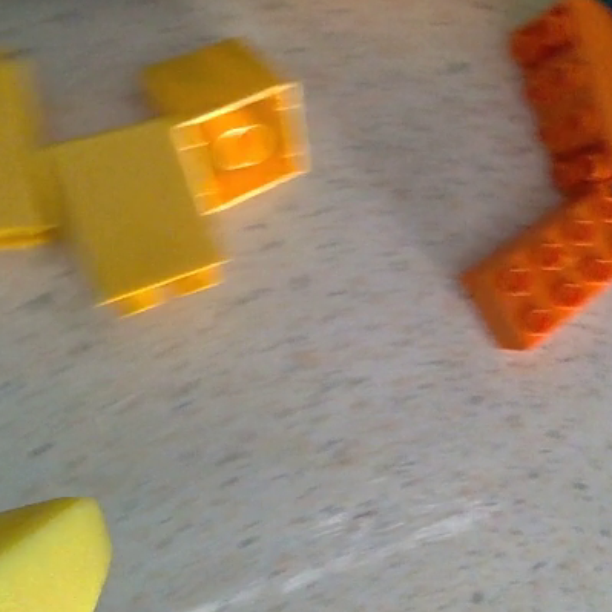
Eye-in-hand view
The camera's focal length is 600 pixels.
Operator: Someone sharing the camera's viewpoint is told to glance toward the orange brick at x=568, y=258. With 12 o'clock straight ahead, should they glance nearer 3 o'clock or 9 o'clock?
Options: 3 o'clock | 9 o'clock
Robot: 3 o'clock
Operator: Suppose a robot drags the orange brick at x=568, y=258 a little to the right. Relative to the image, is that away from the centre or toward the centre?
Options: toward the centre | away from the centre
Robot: away from the centre
